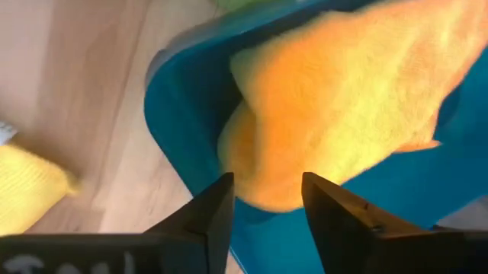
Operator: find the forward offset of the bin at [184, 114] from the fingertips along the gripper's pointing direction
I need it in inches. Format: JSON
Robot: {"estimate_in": 1.7}
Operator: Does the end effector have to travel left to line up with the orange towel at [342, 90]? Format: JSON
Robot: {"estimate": false}
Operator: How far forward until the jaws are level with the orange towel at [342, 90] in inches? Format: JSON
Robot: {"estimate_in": 1.0}
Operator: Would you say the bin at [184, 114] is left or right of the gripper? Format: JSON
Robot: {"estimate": "left"}
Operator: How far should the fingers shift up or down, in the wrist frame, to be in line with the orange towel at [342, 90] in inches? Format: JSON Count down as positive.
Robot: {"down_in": -1.4}
